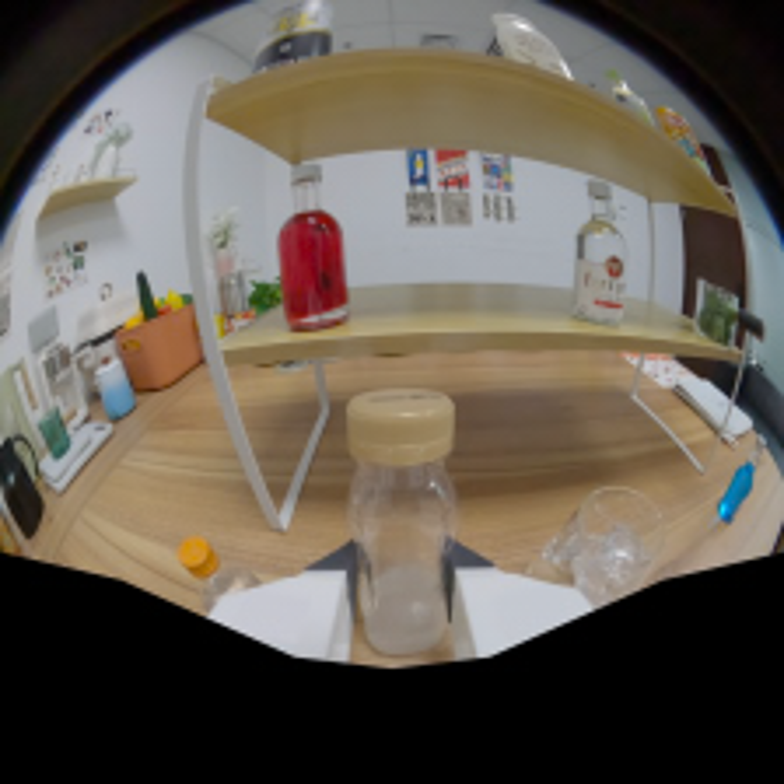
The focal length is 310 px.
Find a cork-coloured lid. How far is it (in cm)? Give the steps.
Pixel: (386, 425)
Opposite edges: (348, 427), (453, 427)
Size in pixels = 453 - 348 = 105 px
Physical size ≈ 3.1 cm
Distance = focal length * physical size / size in pixels = 310 * 3.1 / 105 = 9.2 cm
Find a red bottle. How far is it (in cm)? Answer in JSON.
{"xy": [313, 239], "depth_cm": 14.3}
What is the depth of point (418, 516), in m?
0.089
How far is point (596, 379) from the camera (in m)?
0.442
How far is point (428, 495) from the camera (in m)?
0.090
